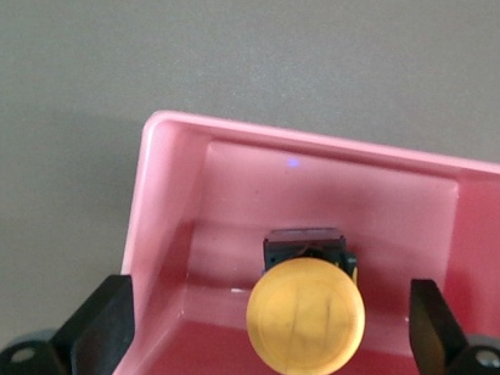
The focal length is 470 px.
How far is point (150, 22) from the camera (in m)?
0.237
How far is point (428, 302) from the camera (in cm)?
13.3
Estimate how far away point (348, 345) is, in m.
0.149
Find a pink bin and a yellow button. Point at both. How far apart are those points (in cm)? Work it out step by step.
Pink bin: pixel (454, 220), depth ≈ 23.3 cm
Yellow button: pixel (305, 306), depth ≈ 14.9 cm
Offset in the image plane ≈ 7.4 cm
Depth offset = 23.3 − 14.9 = 8.4 cm
Total distance = √(offset in the image plane² + depth offset²) = √(7.4² + 8.4²) = 11.2 cm
